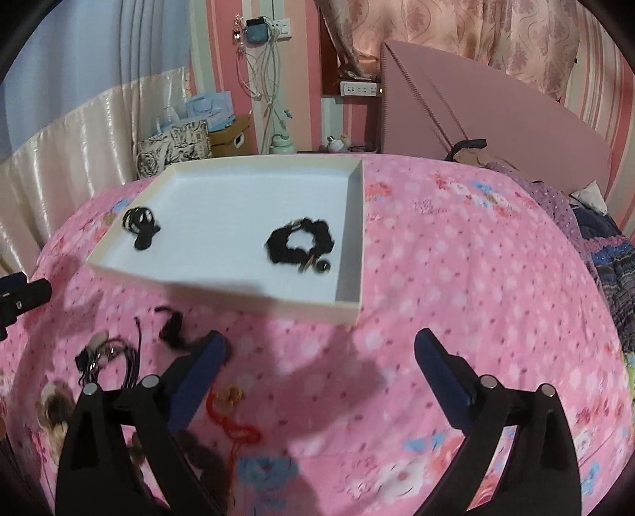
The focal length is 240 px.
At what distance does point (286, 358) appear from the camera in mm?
174

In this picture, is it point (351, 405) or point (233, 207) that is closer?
point (351, 405)

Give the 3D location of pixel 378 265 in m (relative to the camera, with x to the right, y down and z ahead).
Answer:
(0.058, 0.005, 0.233)

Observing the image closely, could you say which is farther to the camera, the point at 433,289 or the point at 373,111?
the point at 373,111

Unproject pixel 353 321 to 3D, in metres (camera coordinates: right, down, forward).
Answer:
(0.028, 0.047, 0.184)

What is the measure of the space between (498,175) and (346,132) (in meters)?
0.728

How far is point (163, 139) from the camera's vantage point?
546 mm

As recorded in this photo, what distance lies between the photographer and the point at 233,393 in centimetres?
15.3

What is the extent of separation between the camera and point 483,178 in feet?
1.195

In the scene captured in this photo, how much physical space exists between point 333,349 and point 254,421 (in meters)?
0.081

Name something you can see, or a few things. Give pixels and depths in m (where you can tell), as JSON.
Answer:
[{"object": "pink headboard", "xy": [496, 115], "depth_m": 0.710}, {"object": "black scrunchie", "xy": [300, 240], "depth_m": 0.259}, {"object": "round pendant", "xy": [107, 357]}, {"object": "white shallow box", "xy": [349, 306], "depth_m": 0.167}]

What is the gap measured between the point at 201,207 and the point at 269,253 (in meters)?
0.144

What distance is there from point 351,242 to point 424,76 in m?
0.868

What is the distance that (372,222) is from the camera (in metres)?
0.276

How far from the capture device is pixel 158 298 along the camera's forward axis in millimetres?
211

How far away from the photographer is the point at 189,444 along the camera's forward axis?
4.75 inches

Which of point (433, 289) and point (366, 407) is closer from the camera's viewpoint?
point (366, 407)

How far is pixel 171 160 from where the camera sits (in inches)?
23.21
